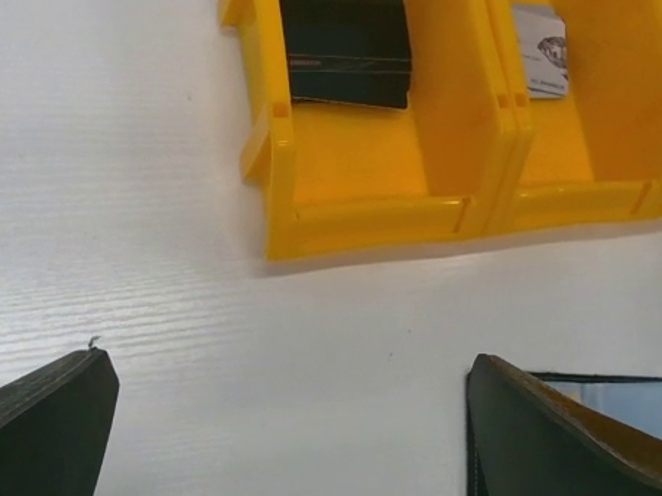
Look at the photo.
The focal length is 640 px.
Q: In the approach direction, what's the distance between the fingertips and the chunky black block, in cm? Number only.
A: 24.7
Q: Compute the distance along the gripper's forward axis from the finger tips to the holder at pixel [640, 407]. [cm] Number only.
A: 11.0
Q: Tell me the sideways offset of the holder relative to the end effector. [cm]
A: 20.5 to the right
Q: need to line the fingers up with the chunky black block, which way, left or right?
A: right
